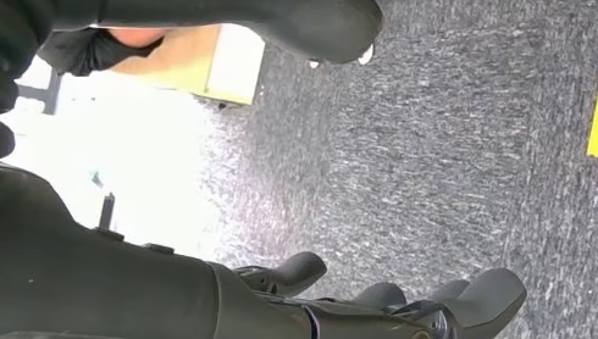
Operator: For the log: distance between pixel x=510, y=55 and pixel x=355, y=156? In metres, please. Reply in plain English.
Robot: The real-world distance between pixel x=510, y=55 and pixel x=355, y=156 is approximately 0.401 metres.
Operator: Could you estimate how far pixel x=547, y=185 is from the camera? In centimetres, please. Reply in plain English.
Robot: Measured from the camera, pixel x=547, y=185 is 65.4 centimetres away.
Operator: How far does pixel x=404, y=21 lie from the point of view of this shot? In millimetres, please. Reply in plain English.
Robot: From the lens, pixel x=404, y=21 is about 985 millimetres away.
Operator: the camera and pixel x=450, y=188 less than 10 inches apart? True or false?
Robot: false
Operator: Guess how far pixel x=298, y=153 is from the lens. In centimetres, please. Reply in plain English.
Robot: Pixel x=298, y=153 appears at a camera distance of 127.2 centimetres.
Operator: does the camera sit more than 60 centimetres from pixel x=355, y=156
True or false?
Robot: true
